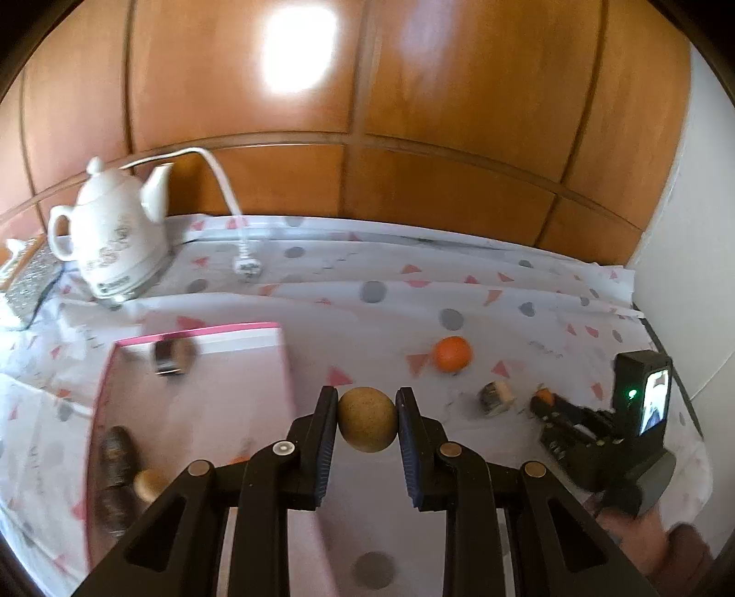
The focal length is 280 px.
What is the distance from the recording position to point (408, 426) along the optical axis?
8.6 centimetres

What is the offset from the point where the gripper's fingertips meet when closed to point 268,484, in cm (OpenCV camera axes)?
(-2.3, 0.5, -7.4)

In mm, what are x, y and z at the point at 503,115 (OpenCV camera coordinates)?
(211, -312, 307)

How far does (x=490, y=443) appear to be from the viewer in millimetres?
223

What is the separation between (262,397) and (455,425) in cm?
17.2

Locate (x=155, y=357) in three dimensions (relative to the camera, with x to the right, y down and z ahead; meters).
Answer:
(-0.187, 0.034, 0.198)

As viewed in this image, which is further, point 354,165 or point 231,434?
point 354,165

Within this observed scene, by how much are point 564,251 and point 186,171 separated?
74.3 cm

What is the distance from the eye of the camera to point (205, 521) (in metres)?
0.044

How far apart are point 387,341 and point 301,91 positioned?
35.2 cm

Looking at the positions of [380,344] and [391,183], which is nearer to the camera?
[380,344]

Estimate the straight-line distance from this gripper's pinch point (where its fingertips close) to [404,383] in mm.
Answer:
139

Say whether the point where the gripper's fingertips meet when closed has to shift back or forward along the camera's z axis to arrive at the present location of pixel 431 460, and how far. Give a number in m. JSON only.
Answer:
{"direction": "back", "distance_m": 0.061}

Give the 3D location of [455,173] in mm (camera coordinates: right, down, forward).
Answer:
(143, -231, 387)

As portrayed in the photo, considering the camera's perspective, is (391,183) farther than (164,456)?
Yes

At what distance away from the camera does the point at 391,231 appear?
42.9 cm

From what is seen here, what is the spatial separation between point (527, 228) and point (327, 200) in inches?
14.70

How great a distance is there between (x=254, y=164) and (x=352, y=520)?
17.75 inches

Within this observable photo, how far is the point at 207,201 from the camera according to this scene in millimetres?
381

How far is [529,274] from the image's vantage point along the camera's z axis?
427mm

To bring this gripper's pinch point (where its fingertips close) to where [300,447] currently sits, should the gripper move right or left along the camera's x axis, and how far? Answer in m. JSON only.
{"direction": "left", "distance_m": 0.019}

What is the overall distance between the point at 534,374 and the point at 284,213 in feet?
1.404

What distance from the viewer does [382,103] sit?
30.6 centimetres

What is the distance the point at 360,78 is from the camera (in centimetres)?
27.7

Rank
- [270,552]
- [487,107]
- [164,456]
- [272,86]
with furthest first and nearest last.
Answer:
1. [487,107]
2. [272,86]
3. [164,456]
4. [270,552]

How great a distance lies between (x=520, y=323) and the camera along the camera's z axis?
0.345 meters

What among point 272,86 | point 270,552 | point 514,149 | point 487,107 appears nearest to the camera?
point 270,552
